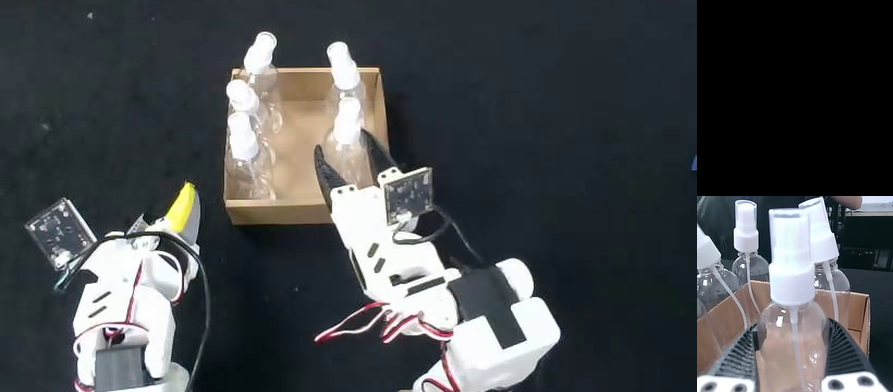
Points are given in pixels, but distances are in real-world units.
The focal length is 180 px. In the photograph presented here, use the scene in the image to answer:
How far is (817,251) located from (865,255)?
189.1 cm

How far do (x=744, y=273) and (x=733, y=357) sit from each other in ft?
0.340

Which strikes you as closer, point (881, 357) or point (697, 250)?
point (697, 250)

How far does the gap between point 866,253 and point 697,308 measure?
1948 mm

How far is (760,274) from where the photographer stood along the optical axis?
0.621 feet

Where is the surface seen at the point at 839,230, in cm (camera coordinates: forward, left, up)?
(151.8, -36.9, 52.4)

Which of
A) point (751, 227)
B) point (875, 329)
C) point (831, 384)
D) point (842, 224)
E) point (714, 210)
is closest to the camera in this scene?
point (831, 384)

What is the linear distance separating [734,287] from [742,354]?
0.298 feet

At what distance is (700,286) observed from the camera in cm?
15.1

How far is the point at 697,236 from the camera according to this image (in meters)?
0.128

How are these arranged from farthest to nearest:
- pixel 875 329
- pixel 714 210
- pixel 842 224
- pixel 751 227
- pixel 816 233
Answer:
pixel 842 224 > pixel 714 210 > pixel 875 329 > pixel 751 227 > pixel 816 233

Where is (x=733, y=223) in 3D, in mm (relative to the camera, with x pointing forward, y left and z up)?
(562, 183, 211)

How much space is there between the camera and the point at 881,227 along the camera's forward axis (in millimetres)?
1736

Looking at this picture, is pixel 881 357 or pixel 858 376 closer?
pixel 858 376

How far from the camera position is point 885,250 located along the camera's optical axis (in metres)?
1.876

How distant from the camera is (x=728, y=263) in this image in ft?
1.422

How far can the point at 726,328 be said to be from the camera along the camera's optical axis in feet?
0.651

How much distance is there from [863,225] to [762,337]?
1.889m

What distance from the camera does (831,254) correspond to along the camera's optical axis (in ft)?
0.411

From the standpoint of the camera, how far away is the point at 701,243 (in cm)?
13.2

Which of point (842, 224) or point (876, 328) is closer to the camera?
point (876, 328)

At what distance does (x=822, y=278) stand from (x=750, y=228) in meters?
0.078

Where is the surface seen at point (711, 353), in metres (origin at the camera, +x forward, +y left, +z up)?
(0.174, 0.076, -0.055)
